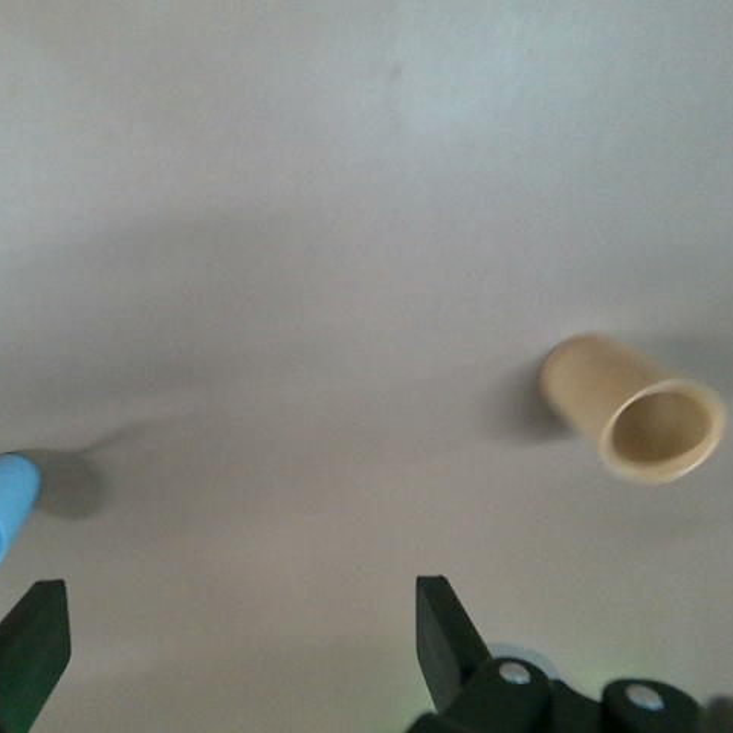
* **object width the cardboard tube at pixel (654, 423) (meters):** 0.08
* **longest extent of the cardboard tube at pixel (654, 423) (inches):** 6
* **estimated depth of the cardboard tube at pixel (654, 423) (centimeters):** 47
